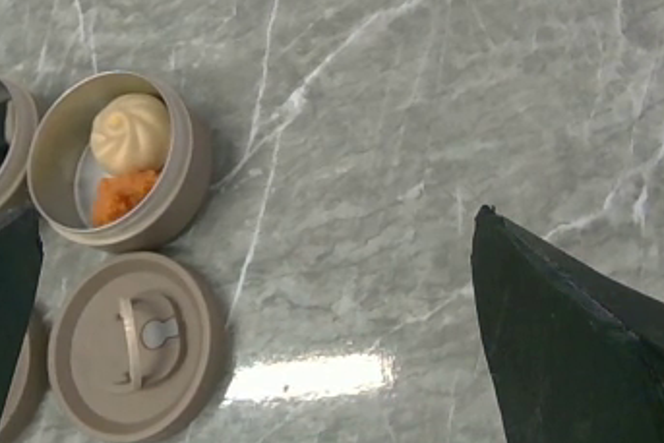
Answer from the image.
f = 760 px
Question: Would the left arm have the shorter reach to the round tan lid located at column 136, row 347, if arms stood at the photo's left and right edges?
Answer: yes

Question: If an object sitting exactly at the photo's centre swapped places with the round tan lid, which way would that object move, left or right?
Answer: left

